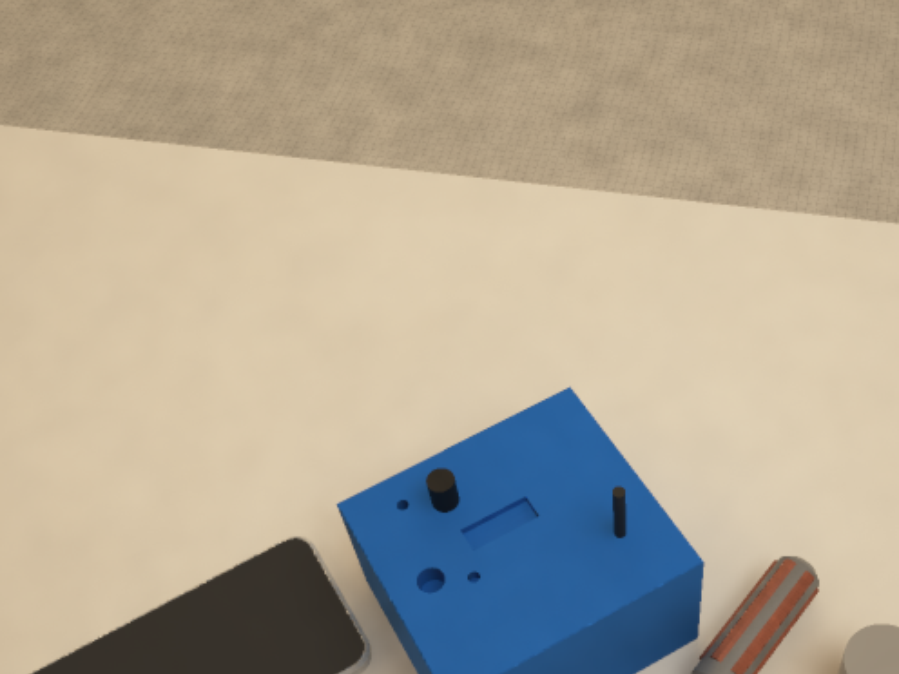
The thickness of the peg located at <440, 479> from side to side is 1 cm.
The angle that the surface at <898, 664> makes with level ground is 0°.
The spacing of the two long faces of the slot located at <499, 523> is 1 cm.
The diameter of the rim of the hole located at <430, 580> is 1 cm.
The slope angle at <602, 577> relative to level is 0°.
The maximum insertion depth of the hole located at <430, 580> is 1 cm.
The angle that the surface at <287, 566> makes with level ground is 0°.
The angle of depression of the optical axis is 49°.
